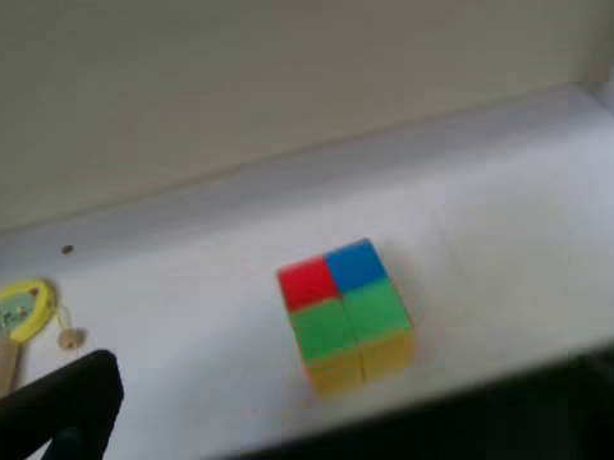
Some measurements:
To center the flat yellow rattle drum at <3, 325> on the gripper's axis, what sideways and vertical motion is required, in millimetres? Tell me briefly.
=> Move 202 mm left and 100 mm down.
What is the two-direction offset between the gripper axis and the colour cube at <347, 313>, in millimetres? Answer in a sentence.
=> It's 11 mm right and 48 mm down in the gripper's frame.
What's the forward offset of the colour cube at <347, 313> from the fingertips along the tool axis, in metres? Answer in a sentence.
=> In the pointing direction, the distance still to close between the jaws and the colour cube at <347, 313> is 0.078 m.
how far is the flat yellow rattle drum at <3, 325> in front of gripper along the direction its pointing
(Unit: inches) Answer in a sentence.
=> Along the tool axis, the flat yellow rattle drum at <3, 325> sits beyond the tool tip by 4.9 in.
